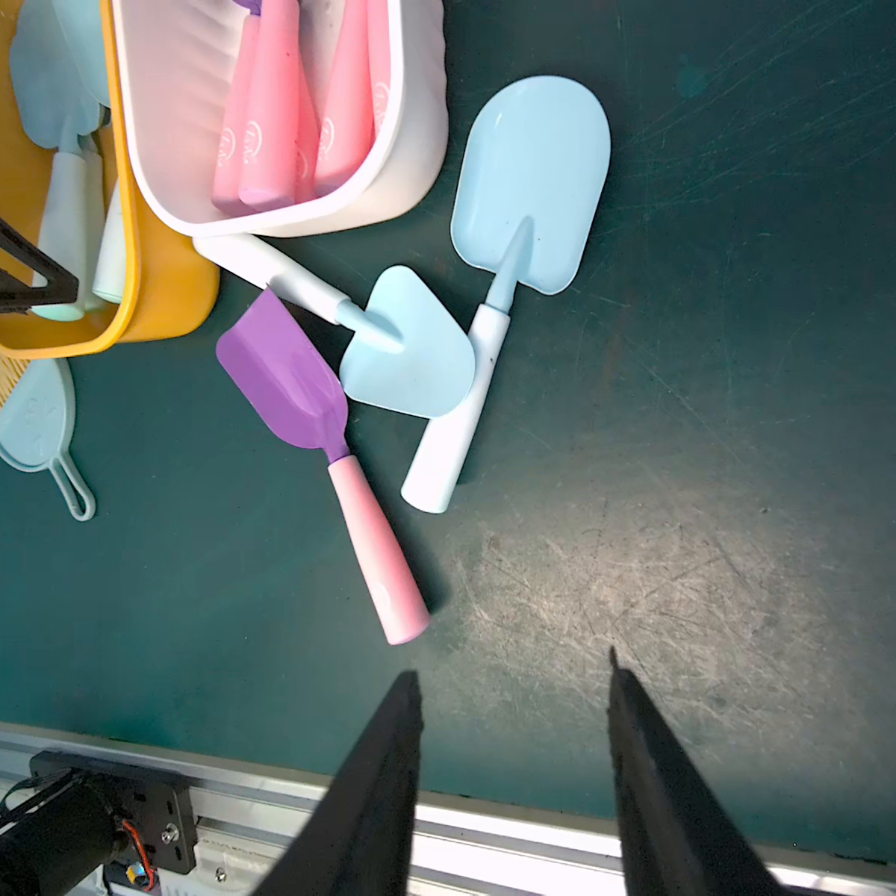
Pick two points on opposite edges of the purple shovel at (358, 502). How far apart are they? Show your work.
Actual size ≈ 19.8 cm
Edges: (244, 314), (429, 619)
Apparent size = sqrt((429 - 244)^2 + (619 - 314)^2) = 357 px
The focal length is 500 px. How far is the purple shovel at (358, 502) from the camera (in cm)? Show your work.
Distance = focal length * actual size / apparent size = 500 * 19.8 / 357 = 27.7 cm
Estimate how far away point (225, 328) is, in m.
0.333
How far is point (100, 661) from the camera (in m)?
0.414
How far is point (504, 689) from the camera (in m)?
0.281
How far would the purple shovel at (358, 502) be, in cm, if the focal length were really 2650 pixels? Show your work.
Distance = focal length * actual size / apparent size = 2650 * 19.8 / 357 = 147.0 cm
